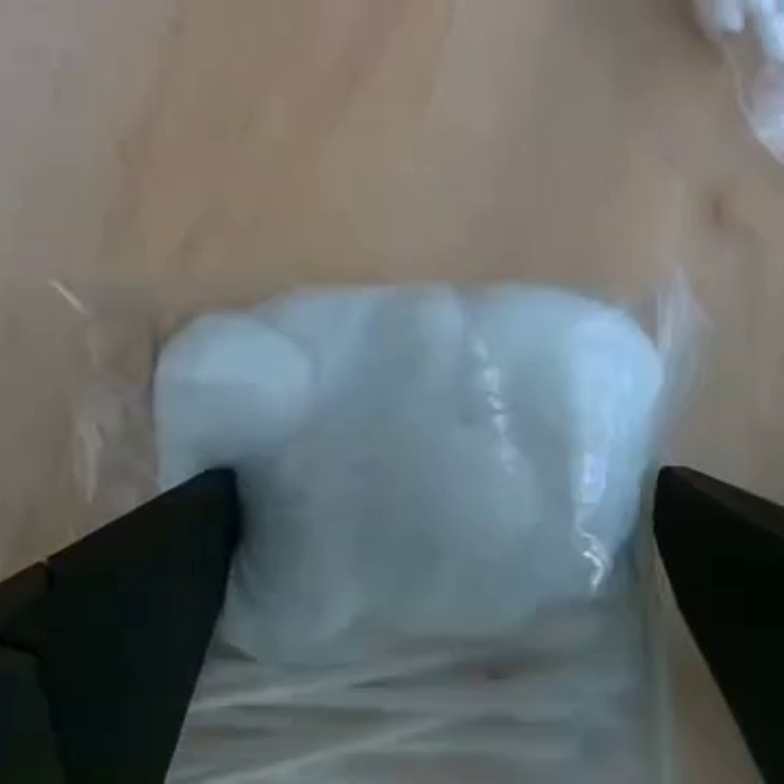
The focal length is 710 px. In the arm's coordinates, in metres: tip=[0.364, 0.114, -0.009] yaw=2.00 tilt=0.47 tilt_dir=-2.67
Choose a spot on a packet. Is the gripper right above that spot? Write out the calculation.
Packet: pixel (408, 471)
Where the gripper would land: (461, 509)
Offset right in the picture ≈ -0.007 m
Offset up in the picture ≈ 0.006 m
Picture right, in the arm's axes = (cos(yaw), sin(yaw)) = (cos(2.00), sin(2.00)) = (-0.416, 0.909)
Picture up, in the arm's axes = (-sin(yaw), cos(yaw)) = (-0.909, -0.416)
Move = offset right × picture right + offset up × picture up = -0.007 × (-0.416, 0.909) + 0.006 × (-0.909, -0.416) = (-0.003, -0.009) m
Goal = tip + move = (0.364, 0.114) + (-0.003, -0.009) = (0.361, 0.105) m
Length of the move = √((-0.003)² + (-0.009)²) = 0.009 m
Lined up (within 0.02 m)? 0.009 < 0.02, so yes
